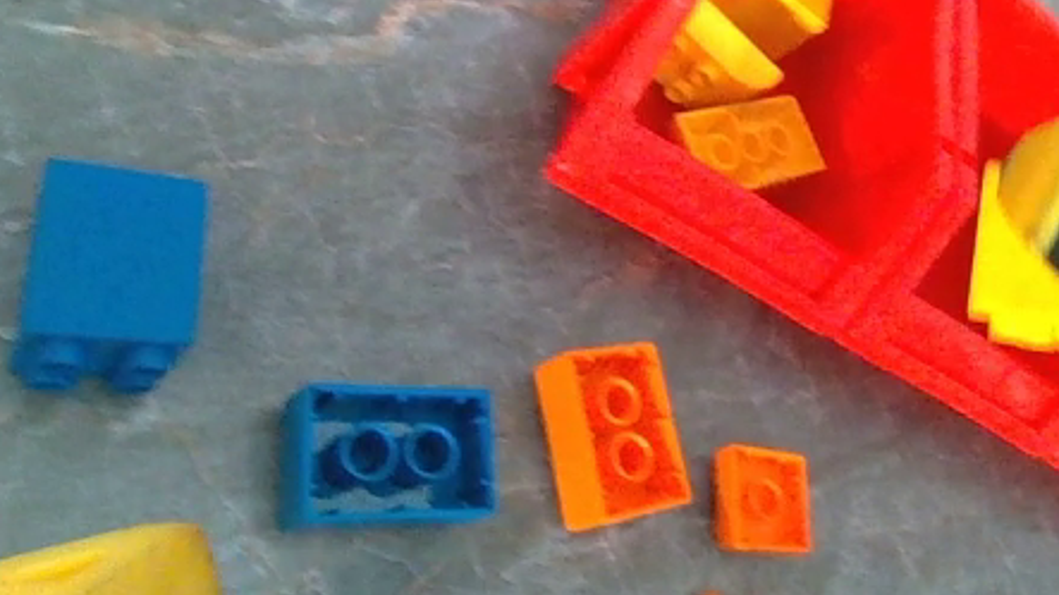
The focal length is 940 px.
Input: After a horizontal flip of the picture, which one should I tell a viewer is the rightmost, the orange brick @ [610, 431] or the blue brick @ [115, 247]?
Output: the blue brick
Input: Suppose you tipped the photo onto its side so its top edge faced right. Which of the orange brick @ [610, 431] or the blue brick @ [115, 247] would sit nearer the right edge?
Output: the blue brick
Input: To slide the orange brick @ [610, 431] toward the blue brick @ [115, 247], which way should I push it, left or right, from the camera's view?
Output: left
